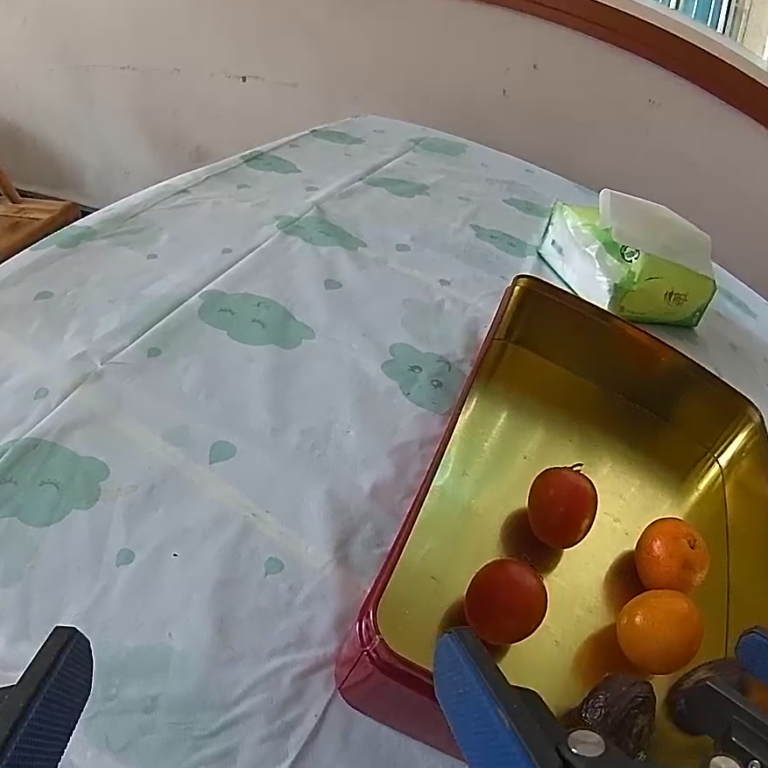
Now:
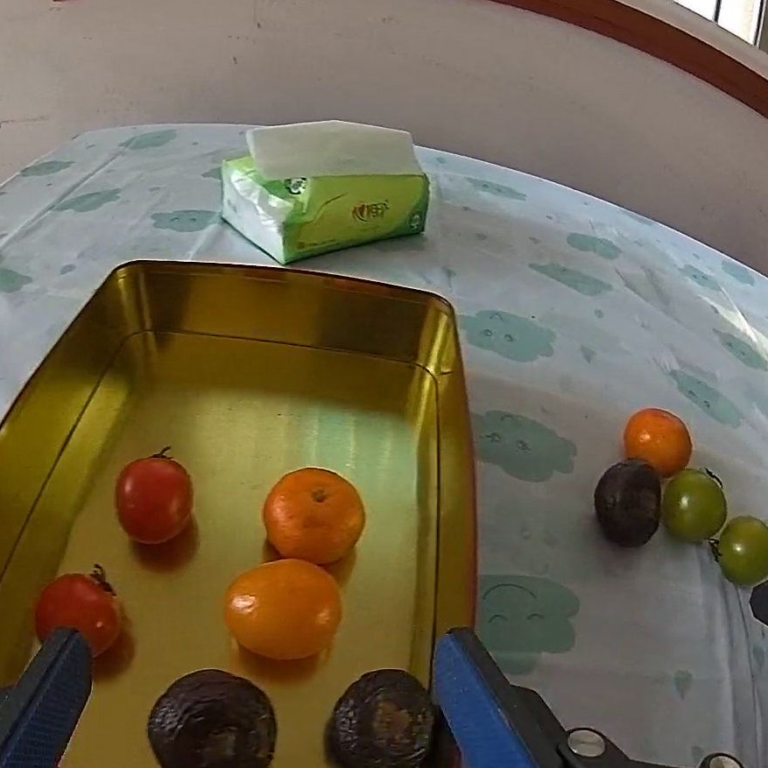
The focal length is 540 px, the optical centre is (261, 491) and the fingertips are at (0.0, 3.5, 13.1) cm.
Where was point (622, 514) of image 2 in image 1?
out of view
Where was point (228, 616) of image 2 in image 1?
[626, 627]
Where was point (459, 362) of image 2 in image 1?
out of view
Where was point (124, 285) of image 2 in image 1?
[516, 294]
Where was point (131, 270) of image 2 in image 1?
[527, 283]
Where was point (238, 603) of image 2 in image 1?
[639, 620]
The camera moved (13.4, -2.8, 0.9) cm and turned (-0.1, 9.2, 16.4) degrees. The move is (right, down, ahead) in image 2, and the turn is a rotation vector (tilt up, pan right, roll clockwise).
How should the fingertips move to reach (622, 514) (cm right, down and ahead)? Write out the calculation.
In image 1: out of view, so can't triangulate
Depth by eye: about 20.2 cm
Right of the camera: about 16.1 cm
Down from the camera: about 1.0 cm
From the fingertips = (right, down, depth) - fingertips = (16.1, 1.0, 20.2) - (0.0, 3.5, 13.1) = (16.1, -2.5, 7.1) cm
Between the fingers? no
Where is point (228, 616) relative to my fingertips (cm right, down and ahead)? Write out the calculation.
In image 1: (626, 627)
Lens distortion: too large to triangulate
Depth by eye: about 17.8 cm
Right of the camera = (x - centre x) * depth / focal length = (228 - 261) * 17.8 / 540 = -1.1 cm
Down from the camera = (y - centre y) * depth / focal length = (616 - 491) * 17.8 / 540 = 4.1 cm
From the fingertips = (right, down, depth) - fingertips = (-1.1, 4.1, 17.8) - (0.0, 3.5, 13.1) = (-1.1, 0.6, 4.7) cm
Between the fingers? no
